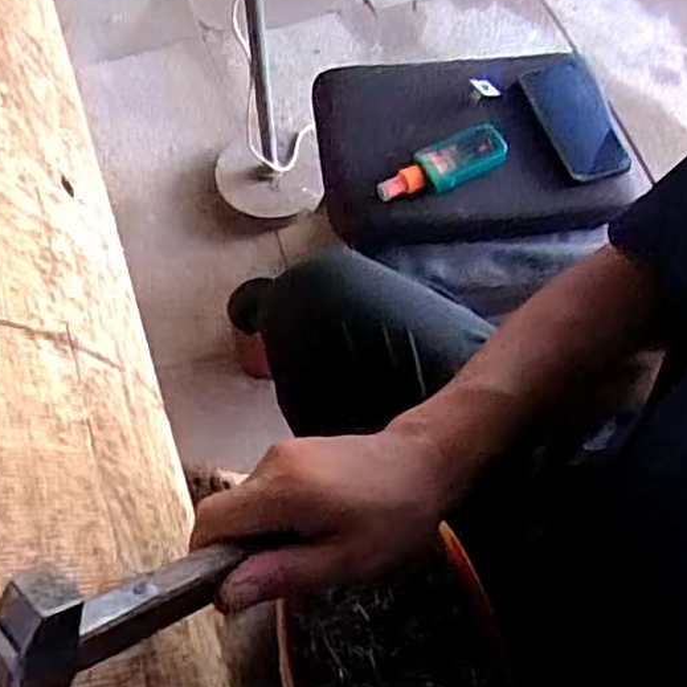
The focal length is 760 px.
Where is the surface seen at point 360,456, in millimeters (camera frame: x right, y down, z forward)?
(9, 57, 383)

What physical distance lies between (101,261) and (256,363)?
0.469 metres

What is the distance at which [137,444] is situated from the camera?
0.481m

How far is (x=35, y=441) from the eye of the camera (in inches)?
15.59

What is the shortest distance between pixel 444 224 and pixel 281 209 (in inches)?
14.42

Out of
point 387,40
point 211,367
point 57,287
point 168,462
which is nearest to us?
point 57,287

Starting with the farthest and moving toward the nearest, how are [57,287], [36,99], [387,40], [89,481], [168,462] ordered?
[387,40], [36,99], [168,462], [57,287], [89,481]

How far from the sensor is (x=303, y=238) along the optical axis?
44.52 inches

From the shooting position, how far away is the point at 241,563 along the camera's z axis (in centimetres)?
34.7

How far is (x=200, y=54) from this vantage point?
126.0 cm

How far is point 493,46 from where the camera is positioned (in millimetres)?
1342

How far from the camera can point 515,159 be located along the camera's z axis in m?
0.847

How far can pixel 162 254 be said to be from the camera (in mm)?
1106

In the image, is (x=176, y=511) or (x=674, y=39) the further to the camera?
(x=674, y=39)

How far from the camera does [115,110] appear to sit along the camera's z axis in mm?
1188

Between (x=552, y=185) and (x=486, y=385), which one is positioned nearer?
(x=486, y=385)

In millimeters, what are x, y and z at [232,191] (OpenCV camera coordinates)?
(-167, -229, 1139)

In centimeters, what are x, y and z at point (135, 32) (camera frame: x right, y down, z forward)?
(-33.6, -50.3, 123.1)

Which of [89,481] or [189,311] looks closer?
[89,481]

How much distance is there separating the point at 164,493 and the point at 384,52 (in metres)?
1.037

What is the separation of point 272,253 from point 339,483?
31.36 inches

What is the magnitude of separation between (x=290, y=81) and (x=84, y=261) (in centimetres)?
81.0

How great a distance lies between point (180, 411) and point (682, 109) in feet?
3.140
